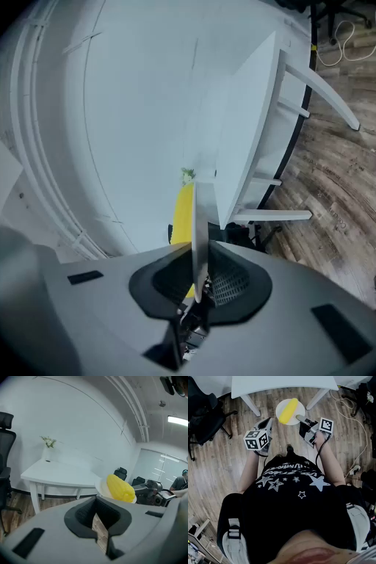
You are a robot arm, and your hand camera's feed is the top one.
The distance from the camera to the table at <250, 146> comes out to 0.346 m.
Along the camera's viewing axis, the point at <162, 97> is 0.777 m out.
A string stretched from the table at <250, 146> to the point at <223, 142> would measure 0.467 m.
Along the camera's viewing axis, the point at <109, 252> is 3.076 m out.
The distance between the lens and the point at <141, 146> is 1.057 m.
